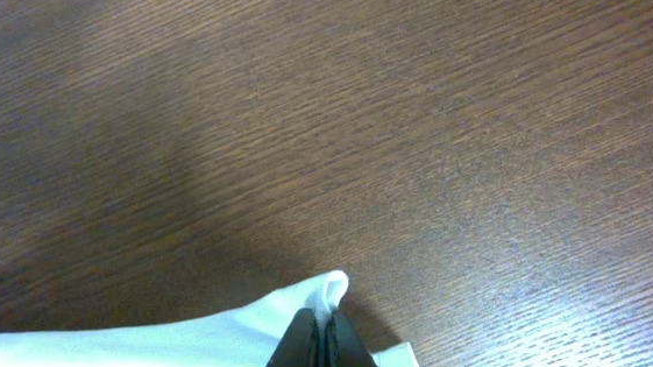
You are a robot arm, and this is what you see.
- Does pixel <627, 355> fall at a range of less than 0.1 metres from the camera?
- No
- Tell me how far into the scene pixel <293, 30> sits, measured from the camera.
- Around 0.195 metres.
- Give the depth of pixel <295, 346> relative to the camera.
- Depth: 0.071 metres.
- What depth does the camera see pixel <510, 230> at?
- It's roughly 0.185 metres from the lens.
- Distance between pixel <627, 355> and pixel <295, 346> please
- Close to 0.191 metres.
- How far from the camera would you say pixel <270, 291> is?
- About 0.184 metres.
- Depth estimate for pixel <125, 272>, please.
- 0.186 metres or so.
